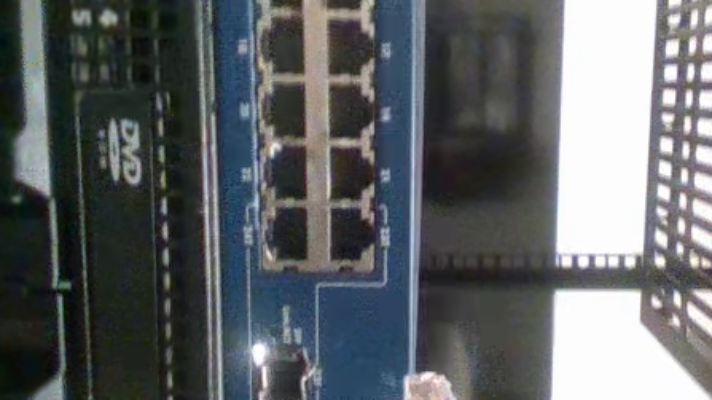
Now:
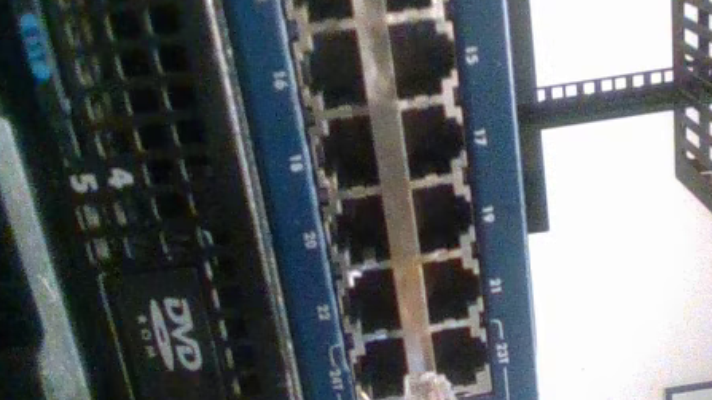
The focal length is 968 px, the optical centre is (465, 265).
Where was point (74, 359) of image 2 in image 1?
[44, 155]
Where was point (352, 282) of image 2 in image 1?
[273, 154]
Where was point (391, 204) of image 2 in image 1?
[311, 92]
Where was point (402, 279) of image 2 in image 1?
[311, 156]
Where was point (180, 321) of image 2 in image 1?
[130, 140]
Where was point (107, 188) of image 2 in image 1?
[97, 24]
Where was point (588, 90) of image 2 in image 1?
[582, 262]
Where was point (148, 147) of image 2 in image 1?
out of view
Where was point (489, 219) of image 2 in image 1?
[386, 117]
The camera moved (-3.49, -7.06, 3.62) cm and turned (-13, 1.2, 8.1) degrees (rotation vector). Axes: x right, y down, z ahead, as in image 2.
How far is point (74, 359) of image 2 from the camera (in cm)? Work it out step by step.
Match in image 1: (44, 155)
Lens distortion: small
Corrected for the turn = (44, 155) rotated by (13, -1.2, -8.1) degrees = (-29, -12)
Disparity in y = -12 - 359 = -371 px
Pixels from centre = -12 - 265 = -277 px
Depth = (focal length * move down - pixels from centre * move ahead) / disparity = (968 * (-7.06) - (-277) * 3.62) / (-371) = (-6834.08 - (-1002.74)) / (-371) = -5831.34 / (-371) = 15.7 cm
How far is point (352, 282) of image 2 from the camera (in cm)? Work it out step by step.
Match in image 1: (273, 154)
Lens distortion: small
Corrected for the turn = (273, 154) rotated by (13, -1.2, -8.1) degrees = (211, -47)
Disparity in y = -47 - 282 = -329 px
Pixels from centre = -47 - 265 = -312 px
Depth = (focal length * move down - pixels from centre * move ahead) / disparity = (968 * (-7.06) - (-312) * 3.62) / (-329) = (-6834.08 - (-1129.44)) / (-329) = -5704.64 / (-329) = 17.3 cm
